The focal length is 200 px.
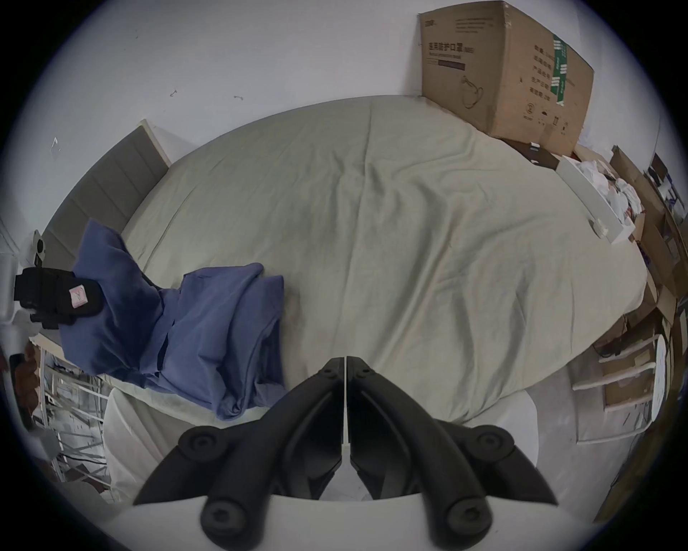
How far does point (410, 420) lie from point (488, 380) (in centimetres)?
16.9

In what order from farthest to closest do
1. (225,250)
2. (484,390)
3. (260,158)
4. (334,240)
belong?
(260,158) → (225,250) → (334,240) → (484,390)

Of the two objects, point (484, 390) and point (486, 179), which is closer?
point (484, 390)

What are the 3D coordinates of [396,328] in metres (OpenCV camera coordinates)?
(0.053, 0.053, 0.195)

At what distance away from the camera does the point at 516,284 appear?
19.5 centimetres

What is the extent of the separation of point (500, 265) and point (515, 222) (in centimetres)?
10.9

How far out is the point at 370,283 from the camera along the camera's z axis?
22.6cm

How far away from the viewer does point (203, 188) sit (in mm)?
440

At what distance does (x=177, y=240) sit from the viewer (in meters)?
0.339

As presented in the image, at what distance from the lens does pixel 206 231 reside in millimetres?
329

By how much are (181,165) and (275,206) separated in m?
0.878

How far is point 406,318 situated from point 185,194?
0.664 m

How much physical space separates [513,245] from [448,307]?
15.3cm

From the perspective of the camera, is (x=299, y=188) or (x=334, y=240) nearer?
(x=334, y=240)

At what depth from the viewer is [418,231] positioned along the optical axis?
0.252 metres

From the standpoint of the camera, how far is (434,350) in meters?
0.178

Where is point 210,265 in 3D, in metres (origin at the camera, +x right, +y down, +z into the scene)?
(-0.213, -0.017, 0.281)

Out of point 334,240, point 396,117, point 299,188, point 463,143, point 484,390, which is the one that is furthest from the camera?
point 396,117

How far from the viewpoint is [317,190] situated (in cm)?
32.9

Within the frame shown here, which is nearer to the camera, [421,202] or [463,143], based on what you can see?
[421,202]

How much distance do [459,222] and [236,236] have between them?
345 millimetres

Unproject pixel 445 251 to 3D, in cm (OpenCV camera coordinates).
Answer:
(12.6, -3.0, 23.2)

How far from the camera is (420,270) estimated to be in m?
0.224
